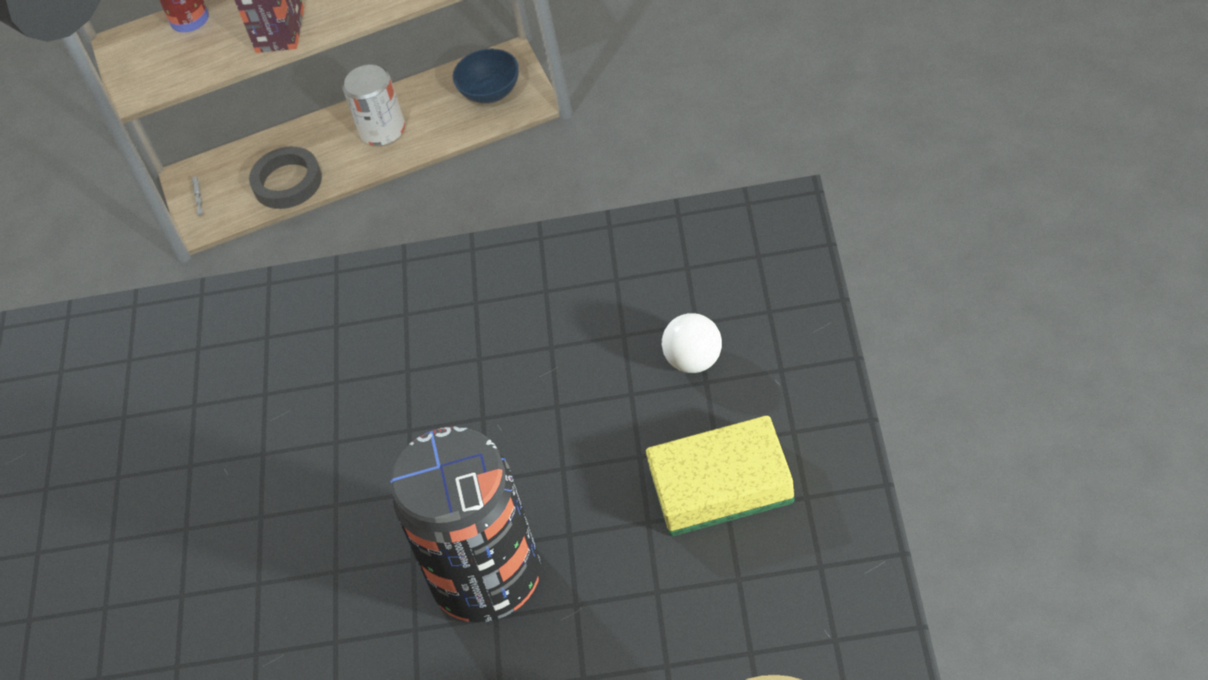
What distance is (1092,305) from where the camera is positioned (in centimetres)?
230.5

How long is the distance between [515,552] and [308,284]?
34.6cm

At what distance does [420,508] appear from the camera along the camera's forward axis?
102.4cm

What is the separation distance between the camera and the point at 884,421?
2240 mm

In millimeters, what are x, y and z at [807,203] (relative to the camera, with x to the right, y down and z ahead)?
(154, -103, 1296)

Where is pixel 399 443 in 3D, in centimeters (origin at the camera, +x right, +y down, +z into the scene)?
(-14.5, 7.4, 121.3)

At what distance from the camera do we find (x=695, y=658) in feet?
3.539

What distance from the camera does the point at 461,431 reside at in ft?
3.460

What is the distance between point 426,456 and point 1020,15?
187.0 cm

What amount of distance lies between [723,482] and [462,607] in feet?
0.614

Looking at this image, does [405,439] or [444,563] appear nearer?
[444,563]

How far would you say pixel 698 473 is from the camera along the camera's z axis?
1129mm

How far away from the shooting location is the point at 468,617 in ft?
3.631

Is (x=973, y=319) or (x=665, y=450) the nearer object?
(x=665, y=450)

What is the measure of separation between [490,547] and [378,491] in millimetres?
169

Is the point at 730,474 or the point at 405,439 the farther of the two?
the point at 405,439

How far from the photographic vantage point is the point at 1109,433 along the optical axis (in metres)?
2.181
